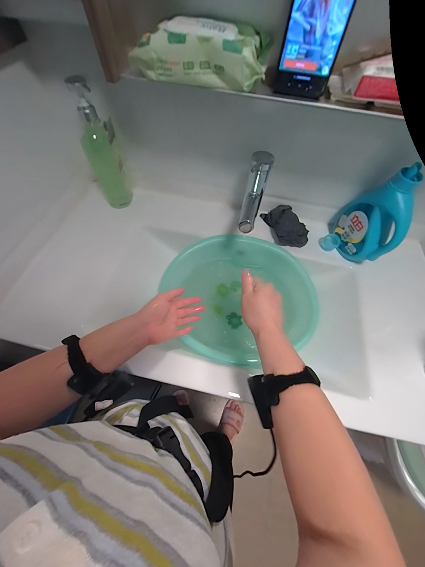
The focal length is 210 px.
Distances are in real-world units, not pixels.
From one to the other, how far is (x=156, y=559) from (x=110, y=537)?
34 mm

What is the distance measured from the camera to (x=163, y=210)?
706 mm

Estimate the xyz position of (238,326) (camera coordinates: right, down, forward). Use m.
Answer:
(0.071, 0.123, 0.588)

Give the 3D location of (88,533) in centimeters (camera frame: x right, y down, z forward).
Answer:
(-8.4, 17.0, 14.1)

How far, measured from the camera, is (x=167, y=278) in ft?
1.91

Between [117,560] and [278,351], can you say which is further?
[278,351]

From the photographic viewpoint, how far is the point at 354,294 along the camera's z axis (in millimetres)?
537

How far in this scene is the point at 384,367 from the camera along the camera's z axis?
44.7 centimetres

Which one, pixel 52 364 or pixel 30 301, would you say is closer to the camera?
pixel 52 364

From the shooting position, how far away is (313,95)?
325 mm

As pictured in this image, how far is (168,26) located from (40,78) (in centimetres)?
28.4

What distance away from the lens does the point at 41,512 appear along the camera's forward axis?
0.14 meters

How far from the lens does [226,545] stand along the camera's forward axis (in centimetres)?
24.6

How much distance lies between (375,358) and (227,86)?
585mm

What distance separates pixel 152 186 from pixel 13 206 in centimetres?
33.7

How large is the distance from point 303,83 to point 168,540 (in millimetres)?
542

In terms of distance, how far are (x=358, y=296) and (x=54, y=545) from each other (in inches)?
24.85

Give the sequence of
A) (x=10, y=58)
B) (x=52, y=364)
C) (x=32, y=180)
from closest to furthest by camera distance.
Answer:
(x=52, y=364)
(x=10, y=58)
(x=32, y=180)

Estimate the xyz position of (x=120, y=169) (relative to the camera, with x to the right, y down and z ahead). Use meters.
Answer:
(-0.253, -0.312, 0.573)

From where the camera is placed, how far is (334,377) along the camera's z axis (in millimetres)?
476

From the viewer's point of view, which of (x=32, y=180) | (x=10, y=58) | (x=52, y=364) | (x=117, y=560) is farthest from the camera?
(x=32, y=180)

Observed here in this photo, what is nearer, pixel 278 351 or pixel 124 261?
pixel 278 351

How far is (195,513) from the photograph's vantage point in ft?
0.60
